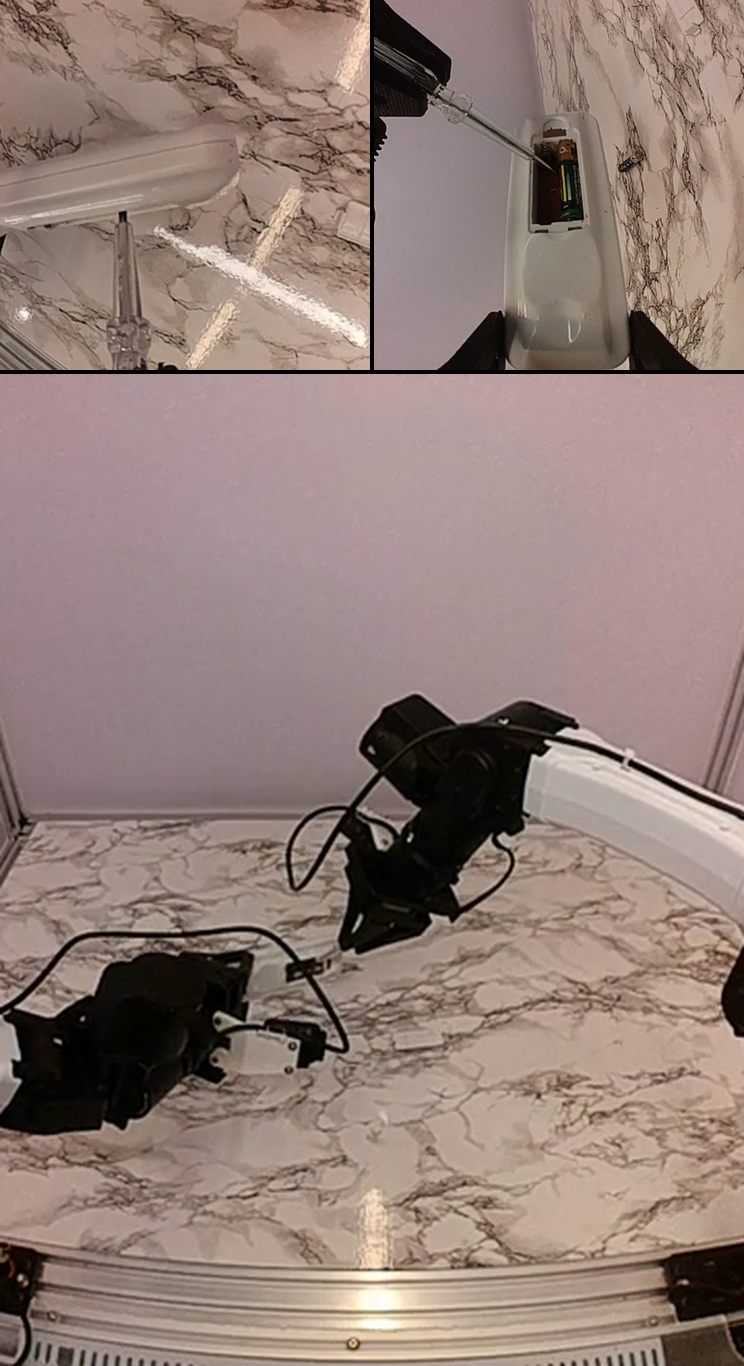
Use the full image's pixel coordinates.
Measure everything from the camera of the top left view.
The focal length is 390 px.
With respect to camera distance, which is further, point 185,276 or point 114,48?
point 185,276

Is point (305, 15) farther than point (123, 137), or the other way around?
point (123, 137)

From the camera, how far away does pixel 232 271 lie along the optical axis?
0.265 meters

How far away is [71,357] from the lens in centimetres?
34.6

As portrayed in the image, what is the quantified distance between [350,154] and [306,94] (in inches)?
1.73

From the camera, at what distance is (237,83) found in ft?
0.772

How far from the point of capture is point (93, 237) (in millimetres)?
300

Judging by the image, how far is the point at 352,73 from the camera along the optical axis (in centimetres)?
21.0

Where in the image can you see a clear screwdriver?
[125, 305]

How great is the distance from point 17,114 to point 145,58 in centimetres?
12.8

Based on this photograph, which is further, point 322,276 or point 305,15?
point 322,276

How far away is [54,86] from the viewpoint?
0.283 m

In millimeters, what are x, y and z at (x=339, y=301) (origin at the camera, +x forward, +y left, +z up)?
(242, -106, -77)

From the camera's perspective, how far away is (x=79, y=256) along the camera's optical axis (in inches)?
12.28

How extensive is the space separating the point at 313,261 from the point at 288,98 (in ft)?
0.342

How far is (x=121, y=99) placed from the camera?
10.47 inches

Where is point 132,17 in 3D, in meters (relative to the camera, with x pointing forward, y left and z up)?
(0.249, 0.033, 0.115)

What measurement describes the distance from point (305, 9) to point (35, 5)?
0.205 m
